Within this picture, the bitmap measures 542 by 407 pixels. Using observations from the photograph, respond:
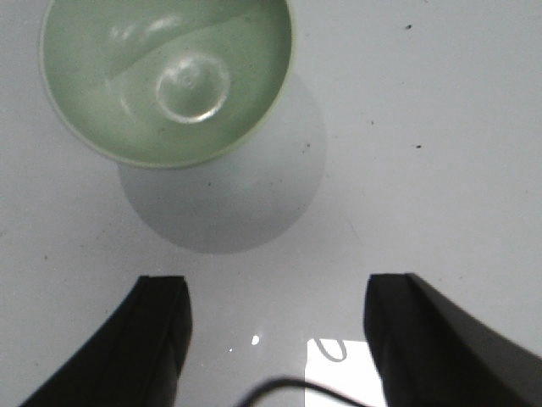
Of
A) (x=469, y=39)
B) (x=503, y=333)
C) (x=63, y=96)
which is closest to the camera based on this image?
(x=63, y=96)

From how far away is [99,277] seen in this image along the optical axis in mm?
262

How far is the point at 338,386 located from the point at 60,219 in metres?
0.20

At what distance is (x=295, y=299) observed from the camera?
0.849 ft

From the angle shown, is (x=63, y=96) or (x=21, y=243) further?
(x=21, y=243)

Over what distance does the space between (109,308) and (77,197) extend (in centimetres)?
7.3

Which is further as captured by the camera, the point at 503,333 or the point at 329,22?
the point at 329,22

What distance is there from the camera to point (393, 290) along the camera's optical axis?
3.96 inches

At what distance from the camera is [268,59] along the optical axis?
256 millimetres

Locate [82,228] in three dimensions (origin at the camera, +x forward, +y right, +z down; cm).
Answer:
(26.7, -11.8, 2.2)

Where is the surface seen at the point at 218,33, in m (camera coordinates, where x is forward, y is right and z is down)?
(0.285, -0.034, -0.109)

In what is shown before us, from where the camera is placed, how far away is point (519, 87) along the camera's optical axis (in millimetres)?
279

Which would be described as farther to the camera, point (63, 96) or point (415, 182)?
point (415, 182)

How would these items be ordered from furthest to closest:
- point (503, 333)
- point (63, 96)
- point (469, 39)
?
point (469, 39) → point (503, 333) → point (63, 96)

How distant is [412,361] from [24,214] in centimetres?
26.3

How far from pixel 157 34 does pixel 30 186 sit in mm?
131

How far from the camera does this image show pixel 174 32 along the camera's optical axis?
28.7cm

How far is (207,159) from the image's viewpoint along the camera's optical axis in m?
0.21

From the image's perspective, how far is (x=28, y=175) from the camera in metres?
0.27

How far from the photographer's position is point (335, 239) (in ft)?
0.86

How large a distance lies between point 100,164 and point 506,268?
0.27m

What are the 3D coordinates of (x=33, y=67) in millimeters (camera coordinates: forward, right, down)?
(285, -159, -85)

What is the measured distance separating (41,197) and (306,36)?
8.06 inches
